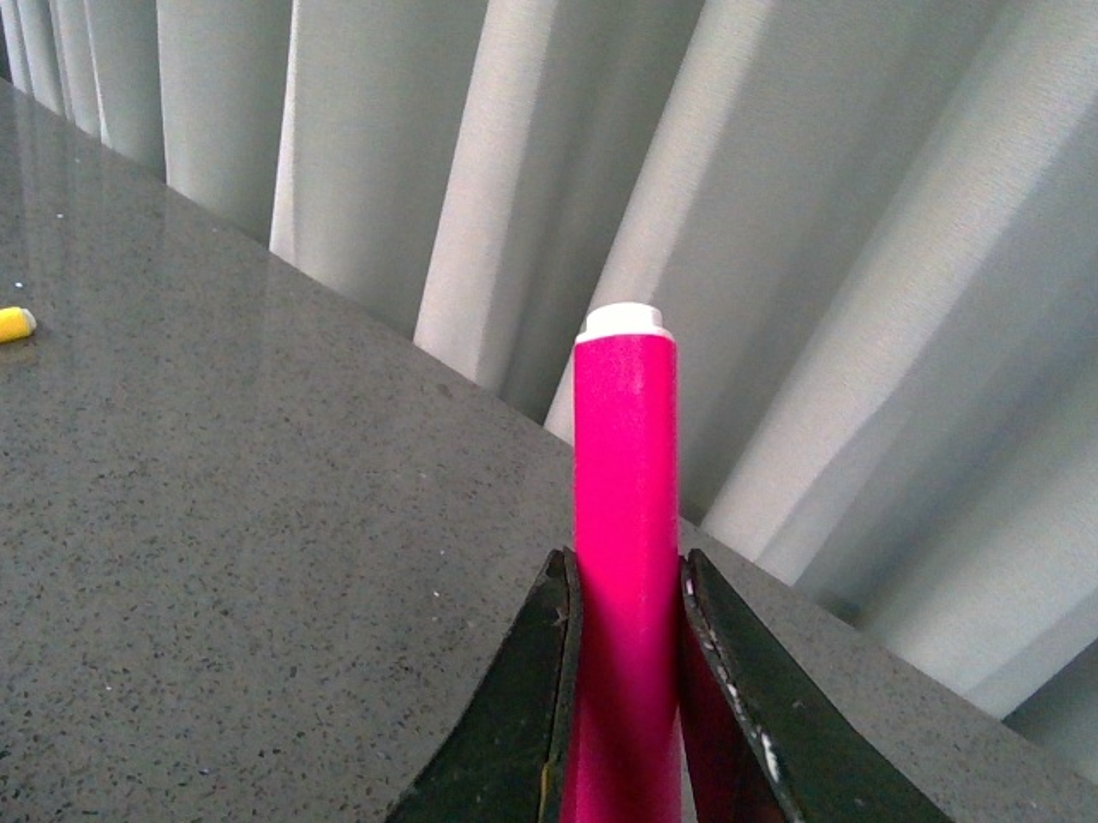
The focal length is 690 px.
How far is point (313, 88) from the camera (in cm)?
44.8
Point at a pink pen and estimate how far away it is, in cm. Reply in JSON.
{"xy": [623, 763], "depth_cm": 8.6}
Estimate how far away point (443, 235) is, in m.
0.451
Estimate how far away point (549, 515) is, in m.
0.393
